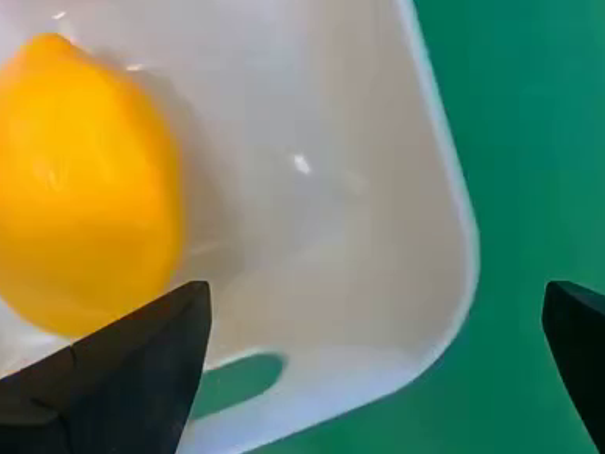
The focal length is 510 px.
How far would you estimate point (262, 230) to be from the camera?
0.165 m

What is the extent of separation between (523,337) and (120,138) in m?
0.156

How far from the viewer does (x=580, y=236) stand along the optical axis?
181 mm

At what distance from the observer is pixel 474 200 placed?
173 millimetres

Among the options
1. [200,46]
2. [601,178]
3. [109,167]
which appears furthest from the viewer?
[601,178]

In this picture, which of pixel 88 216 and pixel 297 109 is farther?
pixel 297 109

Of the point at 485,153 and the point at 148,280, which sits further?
the point at 485,153

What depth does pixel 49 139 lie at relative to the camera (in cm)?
11.5

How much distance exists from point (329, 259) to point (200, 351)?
3.00 inches

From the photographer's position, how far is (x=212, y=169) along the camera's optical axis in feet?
0.524

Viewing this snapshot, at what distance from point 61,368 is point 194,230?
9.5cm

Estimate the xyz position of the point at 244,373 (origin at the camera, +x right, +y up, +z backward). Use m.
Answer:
(-0.020, -0.050, -0.174)

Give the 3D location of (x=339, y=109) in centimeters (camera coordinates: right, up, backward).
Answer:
(1.2, 3.7, -16.0)

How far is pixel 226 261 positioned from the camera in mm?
166

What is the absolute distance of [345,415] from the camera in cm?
18.5

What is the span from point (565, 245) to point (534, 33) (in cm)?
7.7

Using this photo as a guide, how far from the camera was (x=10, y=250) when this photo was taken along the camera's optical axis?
120mm

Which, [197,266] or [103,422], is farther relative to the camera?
[197,266]

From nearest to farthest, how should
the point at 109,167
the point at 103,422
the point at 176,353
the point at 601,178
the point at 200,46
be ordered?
1. the point at 103,422
2. the point at 176,353
3. the point at 109,167
4. the point at 200,46
5. the point at 601,178

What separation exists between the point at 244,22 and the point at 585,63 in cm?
11.7

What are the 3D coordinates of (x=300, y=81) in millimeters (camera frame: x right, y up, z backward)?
(0, 45, -158)

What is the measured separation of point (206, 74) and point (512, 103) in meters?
0.102

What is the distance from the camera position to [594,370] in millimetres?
89
